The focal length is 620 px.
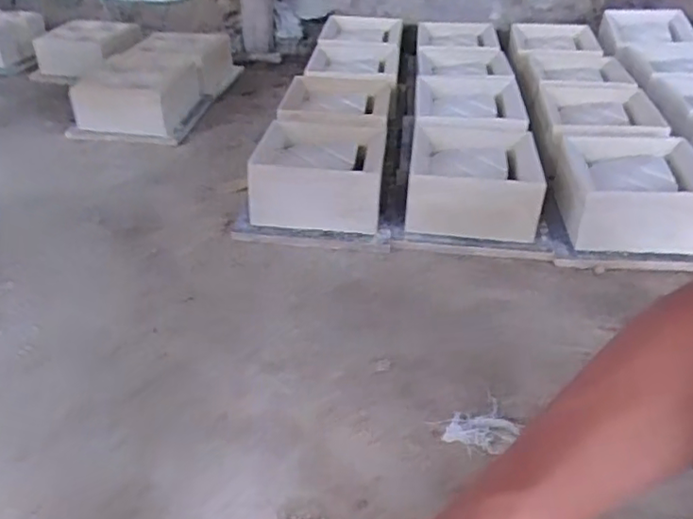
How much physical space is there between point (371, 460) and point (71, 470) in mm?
302

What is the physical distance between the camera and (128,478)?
61.3cm

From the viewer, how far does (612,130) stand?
1.124 m

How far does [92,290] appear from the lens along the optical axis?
0.837 metres

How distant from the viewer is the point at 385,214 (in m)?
0.990

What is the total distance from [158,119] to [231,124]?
0.558 ft

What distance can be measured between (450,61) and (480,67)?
0.280 ft

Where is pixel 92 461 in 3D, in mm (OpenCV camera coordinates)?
(-258, 206, 628)

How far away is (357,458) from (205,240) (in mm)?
457

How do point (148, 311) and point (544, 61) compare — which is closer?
point (148, 311)

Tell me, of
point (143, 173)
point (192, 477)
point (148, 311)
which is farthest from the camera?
point (143, 173)

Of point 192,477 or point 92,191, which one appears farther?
point 92,191

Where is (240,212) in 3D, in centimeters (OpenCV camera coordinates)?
(-17.2, -7.5, 99.7)

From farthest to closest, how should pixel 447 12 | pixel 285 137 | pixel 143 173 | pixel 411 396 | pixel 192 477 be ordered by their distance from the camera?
pixel 447 12
pixel 143 173
pixel 285 137
pixel 411 396
pixel 192 477

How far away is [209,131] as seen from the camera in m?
1.339

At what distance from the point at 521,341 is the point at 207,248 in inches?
18.74

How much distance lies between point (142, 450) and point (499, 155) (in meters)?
0.763

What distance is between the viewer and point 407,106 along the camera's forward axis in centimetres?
143.0

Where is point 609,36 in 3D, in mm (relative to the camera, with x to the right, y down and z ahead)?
(768, -652, 1803)

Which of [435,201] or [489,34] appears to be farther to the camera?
[489,34]

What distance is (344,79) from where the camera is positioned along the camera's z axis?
1324mm

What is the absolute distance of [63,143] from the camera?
1.266 meters

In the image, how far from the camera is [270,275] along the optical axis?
88.9 centimetres
